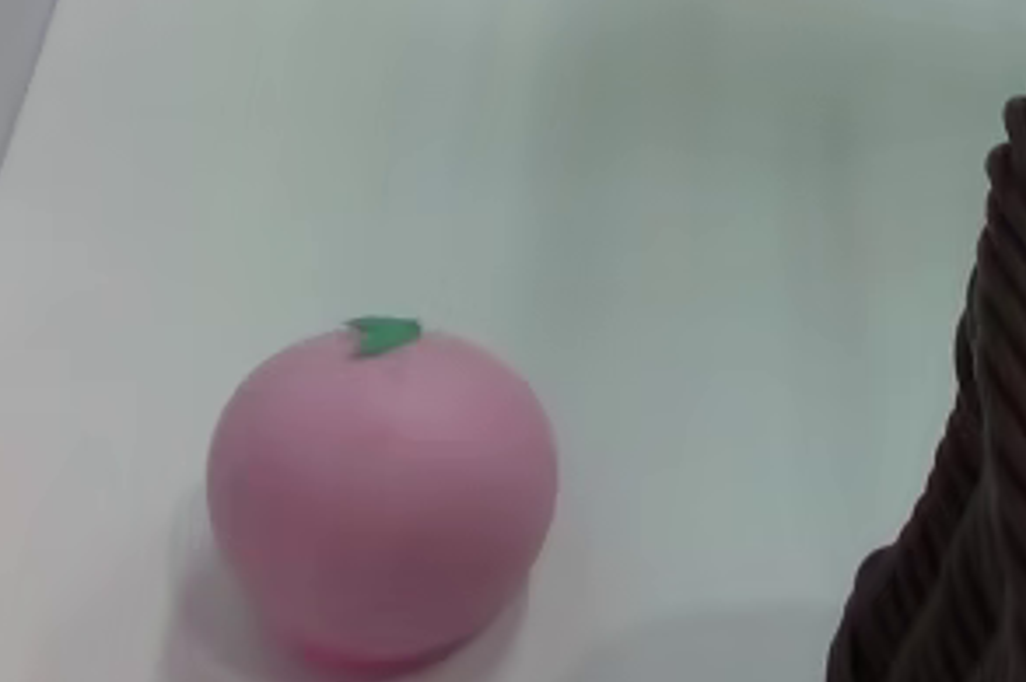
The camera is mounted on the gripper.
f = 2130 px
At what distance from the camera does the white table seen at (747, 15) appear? I'd estimate 56.5 cm.
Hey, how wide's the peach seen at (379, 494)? Maybe 6.5 cm.
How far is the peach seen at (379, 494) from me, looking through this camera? It's 36.4 cm away.
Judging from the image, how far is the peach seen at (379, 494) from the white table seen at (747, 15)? Close to 23.5 cm.
